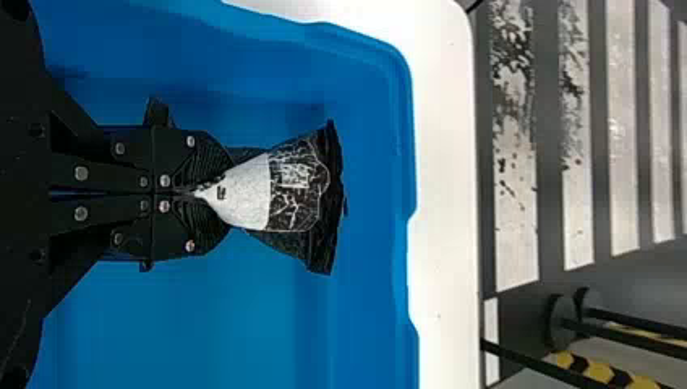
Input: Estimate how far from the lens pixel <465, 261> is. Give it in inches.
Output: 15.7 in
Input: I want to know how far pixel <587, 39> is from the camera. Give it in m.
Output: 2.373 m
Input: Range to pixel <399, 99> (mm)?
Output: 250 mm
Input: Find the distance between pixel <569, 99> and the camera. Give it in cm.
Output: 220.8 cm
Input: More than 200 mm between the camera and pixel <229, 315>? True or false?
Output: true
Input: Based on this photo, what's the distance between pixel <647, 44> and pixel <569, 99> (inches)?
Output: 65.3 in
